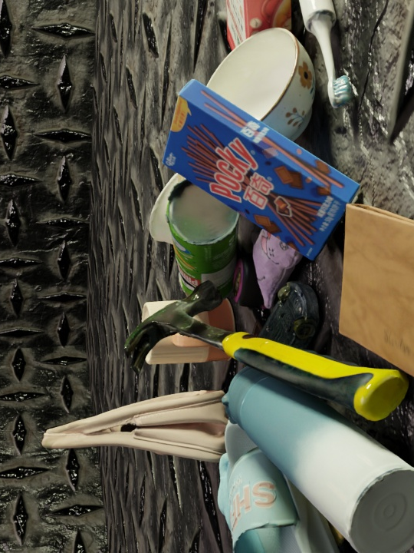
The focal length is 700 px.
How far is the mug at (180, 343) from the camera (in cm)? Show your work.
Edge pixels: (141, 319), (234, 319)
Real span parallel to the image plane ≈ 11.7 cm
Apparent span = 234 - 141 = 93 px
Distance from the camera = focal length · real span / apparent span = 700 · 11.7 / 93 = 88.1 cm
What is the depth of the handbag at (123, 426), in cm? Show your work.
Edge pixels: (45, 432), (225, 448)
Real span parallel to the image plane ≈ 23.6 cm
Apparent span = √((225 - 45)² + (448 - 432)²) = 181 px
Distance from the camera = focal length · real span / apparent span = 700 · 23.6 / 181 = 91.3 cm
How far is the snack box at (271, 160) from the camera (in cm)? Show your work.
Edge pixels: (172, 116), (337, 224)
Real span parallel to the image plane ≈ 15.9 cm
Apparent span = √((337 - 172)² + (224 - 116)²) = 197 px
Distance from the camera = focal length · real span / apparent span = 700 · 15.9 / 197 = 56.5 cm
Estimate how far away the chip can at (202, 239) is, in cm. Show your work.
Edge pixels: (190, 183), (186, 295)
Real span parallel to the image plane ≈ 12.0 cm
Apparent span = √((190 - 186)² + (295 - 183)²) = 112 px
Distance from the camera = focal length · real span / apparent span = 700 · 12.0 / 112 = 75.0 cm
